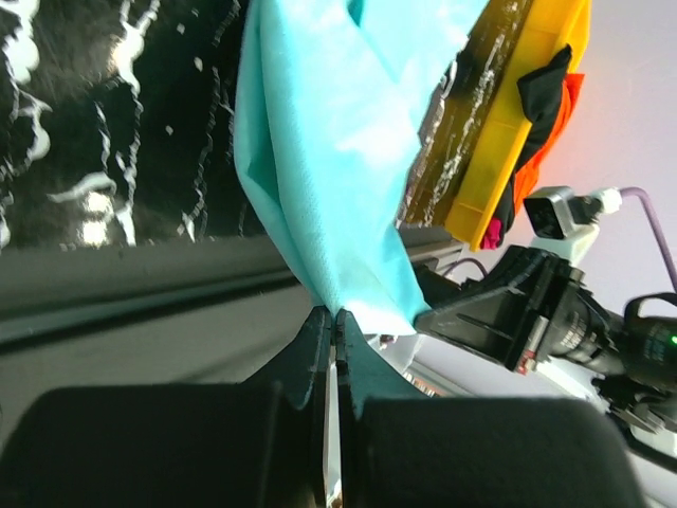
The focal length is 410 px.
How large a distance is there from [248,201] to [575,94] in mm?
638

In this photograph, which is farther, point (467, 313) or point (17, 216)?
point (467, 313)

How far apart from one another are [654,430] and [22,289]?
18.38 inches

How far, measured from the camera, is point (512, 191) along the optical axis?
25.43 inches

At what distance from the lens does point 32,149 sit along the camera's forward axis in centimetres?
13.1

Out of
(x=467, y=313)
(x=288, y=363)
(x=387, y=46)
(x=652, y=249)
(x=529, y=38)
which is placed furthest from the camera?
(x=652, y=249)

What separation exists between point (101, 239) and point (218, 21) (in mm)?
101

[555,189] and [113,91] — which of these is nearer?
[113,91]

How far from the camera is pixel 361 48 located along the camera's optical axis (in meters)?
0.24

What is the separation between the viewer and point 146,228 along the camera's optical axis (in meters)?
0.18

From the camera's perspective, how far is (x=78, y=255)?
0.531 ft

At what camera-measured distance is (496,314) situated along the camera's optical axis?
33.6cm

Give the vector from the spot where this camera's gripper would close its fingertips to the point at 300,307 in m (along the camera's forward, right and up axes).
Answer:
(0.196, -0.031, -0.022)

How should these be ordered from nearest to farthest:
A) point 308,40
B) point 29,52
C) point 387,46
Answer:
point 29,52
point 308,40
point 387,46

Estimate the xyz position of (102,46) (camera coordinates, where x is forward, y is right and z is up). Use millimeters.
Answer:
(135, -79, 70)

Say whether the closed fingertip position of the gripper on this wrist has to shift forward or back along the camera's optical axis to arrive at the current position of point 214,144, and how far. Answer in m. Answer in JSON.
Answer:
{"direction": "forward", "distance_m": 0.045}

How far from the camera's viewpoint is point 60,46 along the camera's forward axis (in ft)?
0.41

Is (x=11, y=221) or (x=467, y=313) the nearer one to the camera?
(x=11, y=221)

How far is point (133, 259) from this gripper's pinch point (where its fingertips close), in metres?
0.10

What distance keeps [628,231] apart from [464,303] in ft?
1.90

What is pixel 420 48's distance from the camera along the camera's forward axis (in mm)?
310

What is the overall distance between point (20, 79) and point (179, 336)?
14.6cm

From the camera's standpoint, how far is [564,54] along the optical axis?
0.52 metres

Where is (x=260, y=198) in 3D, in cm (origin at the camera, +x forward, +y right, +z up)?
(18.0, -3.5, 2.6)

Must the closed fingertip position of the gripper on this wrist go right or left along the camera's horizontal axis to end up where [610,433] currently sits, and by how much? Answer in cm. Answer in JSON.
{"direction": "right", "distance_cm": 2.4}

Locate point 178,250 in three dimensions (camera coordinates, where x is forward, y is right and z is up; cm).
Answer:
(20.4, -8.0, 0.4)
